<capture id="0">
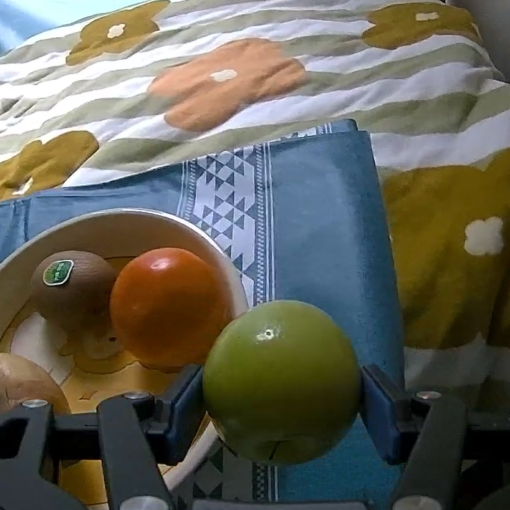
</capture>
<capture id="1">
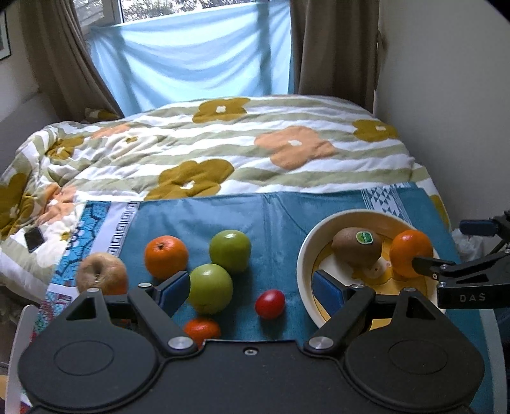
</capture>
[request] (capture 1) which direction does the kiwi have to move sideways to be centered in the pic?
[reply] Left
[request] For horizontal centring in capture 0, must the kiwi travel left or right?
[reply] Right
